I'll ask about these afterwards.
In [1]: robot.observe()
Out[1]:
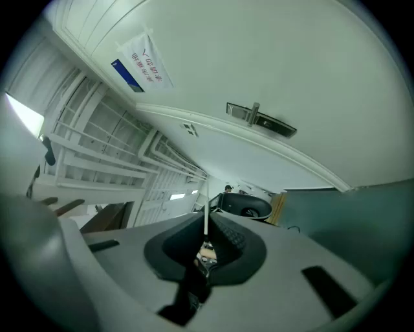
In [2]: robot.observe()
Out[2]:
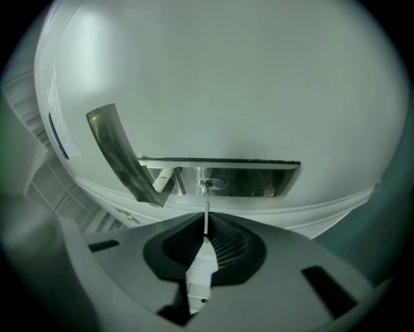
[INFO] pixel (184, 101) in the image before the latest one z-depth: 53 cm
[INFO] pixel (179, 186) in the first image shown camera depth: 353 cm
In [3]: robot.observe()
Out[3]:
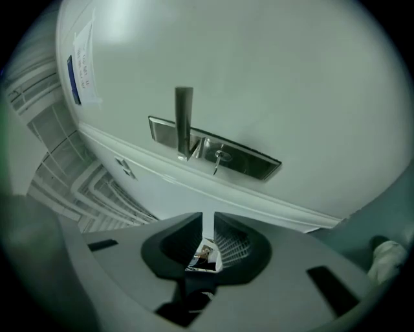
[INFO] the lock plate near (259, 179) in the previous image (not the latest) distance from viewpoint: 13 cm
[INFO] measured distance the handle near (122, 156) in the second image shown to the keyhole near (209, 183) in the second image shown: 12 cm
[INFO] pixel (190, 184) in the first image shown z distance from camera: 388 cm
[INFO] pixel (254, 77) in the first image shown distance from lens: 25 cm
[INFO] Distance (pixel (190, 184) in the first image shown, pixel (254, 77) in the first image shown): 388 cm
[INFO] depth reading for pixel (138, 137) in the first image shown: 150 cm
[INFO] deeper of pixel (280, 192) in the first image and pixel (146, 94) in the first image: pixel (280, 192) in the first image
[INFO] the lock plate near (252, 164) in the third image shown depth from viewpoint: 21 cm
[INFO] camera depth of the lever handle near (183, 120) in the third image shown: 13 cm
